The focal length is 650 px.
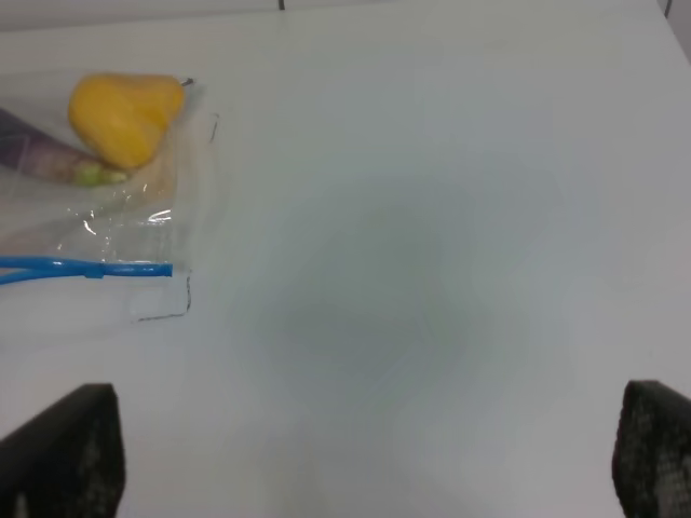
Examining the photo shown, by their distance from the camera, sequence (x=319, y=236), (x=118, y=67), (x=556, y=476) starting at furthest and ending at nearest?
(x=118, y=67), (x=319, y=236), (x=556, y=476)

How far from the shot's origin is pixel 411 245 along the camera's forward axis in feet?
1.594

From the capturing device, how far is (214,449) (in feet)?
1.311

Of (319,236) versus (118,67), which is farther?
(118,67)

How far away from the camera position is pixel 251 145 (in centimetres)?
58.8

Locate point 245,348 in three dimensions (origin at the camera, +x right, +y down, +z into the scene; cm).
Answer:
(-6.7, 5.8, 44.5)

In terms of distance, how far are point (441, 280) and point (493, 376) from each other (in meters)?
0.083

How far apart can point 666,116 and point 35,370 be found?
527 millimetres

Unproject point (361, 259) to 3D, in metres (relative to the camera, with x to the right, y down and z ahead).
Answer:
(0.013, -0.003, 0.484)

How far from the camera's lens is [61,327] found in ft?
1.570

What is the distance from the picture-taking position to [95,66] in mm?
706

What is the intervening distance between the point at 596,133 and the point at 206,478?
0.403 m

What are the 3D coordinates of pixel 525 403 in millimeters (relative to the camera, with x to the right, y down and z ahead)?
(109, 84, 393)

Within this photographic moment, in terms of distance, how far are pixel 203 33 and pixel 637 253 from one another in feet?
1.679

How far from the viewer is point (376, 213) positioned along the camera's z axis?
0.513 meters

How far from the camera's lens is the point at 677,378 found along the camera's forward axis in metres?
0.392

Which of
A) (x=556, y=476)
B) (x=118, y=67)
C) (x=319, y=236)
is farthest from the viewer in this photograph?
(x=118, y=67)

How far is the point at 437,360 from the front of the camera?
16.51 inches

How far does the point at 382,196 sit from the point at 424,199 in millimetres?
34

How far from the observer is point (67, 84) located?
66.5 cm

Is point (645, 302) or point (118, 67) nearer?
point (645, 302)

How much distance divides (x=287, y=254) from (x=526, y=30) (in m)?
0.350
